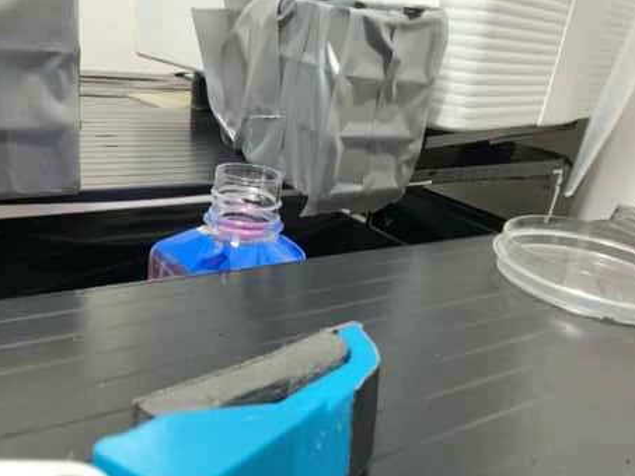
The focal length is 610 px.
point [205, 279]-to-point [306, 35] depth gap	5.7 inches.
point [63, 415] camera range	6.3 inches.
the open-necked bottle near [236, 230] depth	11.8 inches.
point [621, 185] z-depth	27.3 inches.
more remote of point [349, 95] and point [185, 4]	Point [185, 4].
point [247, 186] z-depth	12.2 inches.
